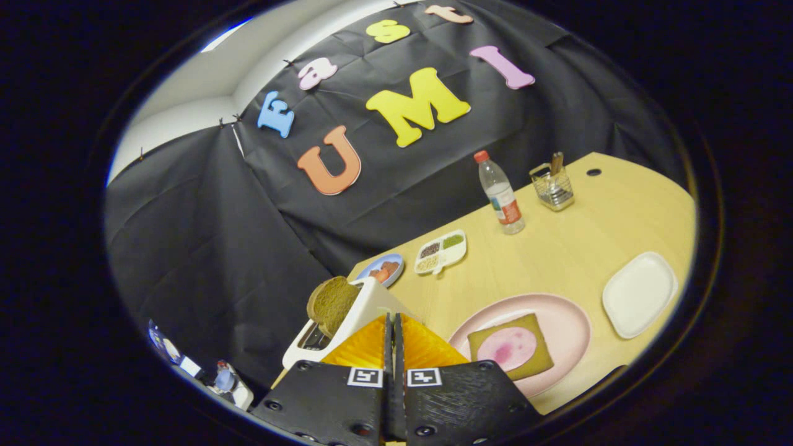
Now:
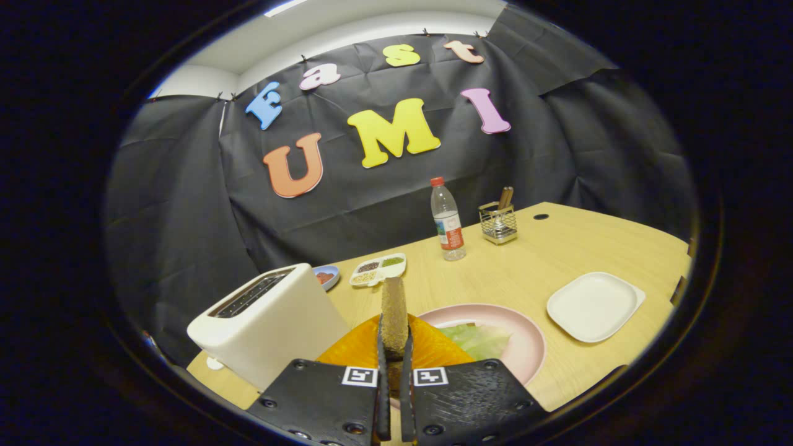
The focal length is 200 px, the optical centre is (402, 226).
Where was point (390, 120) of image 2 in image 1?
[410, 95]
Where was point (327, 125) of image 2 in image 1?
[348, 115]
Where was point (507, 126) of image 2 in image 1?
[530, 79]
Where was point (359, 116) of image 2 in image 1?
[376, 99]
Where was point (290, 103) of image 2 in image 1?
[300, 106]
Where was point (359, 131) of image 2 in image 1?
[382, 113]
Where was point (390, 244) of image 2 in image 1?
[448, 217]
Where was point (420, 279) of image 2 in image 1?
[482, 260]
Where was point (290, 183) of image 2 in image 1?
[332, 180]
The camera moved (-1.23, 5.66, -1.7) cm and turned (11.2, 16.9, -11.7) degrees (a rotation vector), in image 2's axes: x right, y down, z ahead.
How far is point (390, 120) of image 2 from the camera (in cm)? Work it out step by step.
Same point in image 1: (410, 95)
Lens distortion: too large to triangulate
Depth ≈ 80.2 cm
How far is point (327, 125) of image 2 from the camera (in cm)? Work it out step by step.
Same point in image 1: (348, 115)
Lens distortion: too large to triangulate
Depth ≈ 79.3 cm
